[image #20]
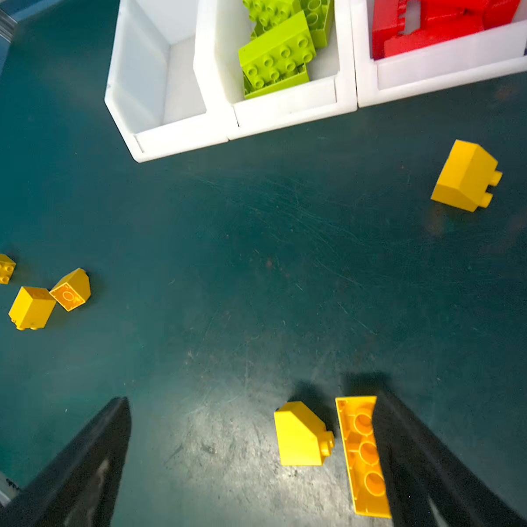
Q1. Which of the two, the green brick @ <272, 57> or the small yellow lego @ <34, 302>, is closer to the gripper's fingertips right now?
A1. the green brick

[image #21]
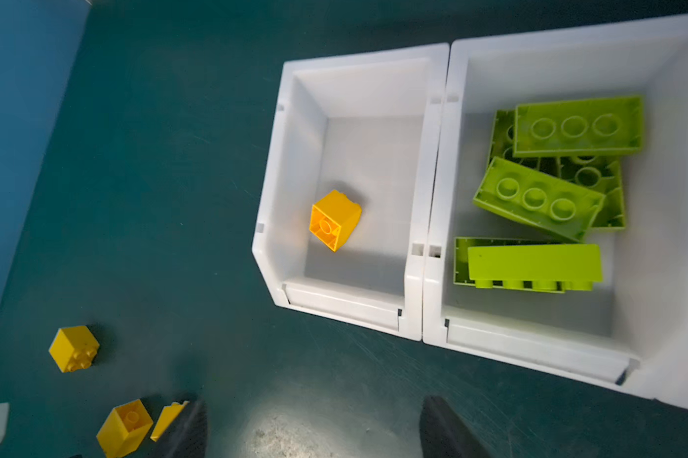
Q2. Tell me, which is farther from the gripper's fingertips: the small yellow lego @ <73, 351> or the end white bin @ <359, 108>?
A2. the small yellow lego

